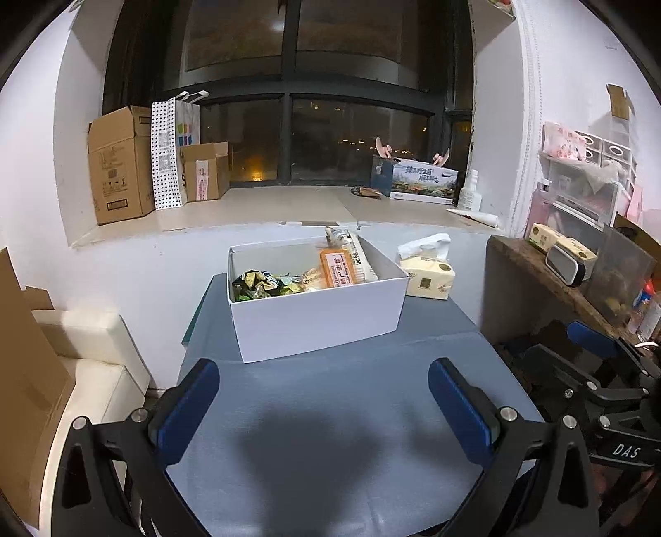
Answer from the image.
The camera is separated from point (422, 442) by 10.8 inches.
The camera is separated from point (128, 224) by 24.4 inches.
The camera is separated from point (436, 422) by 11.8 inches.
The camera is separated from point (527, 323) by 40.3 inches.
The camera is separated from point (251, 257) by 20.1 inches.
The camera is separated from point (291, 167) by 40.7 inches.
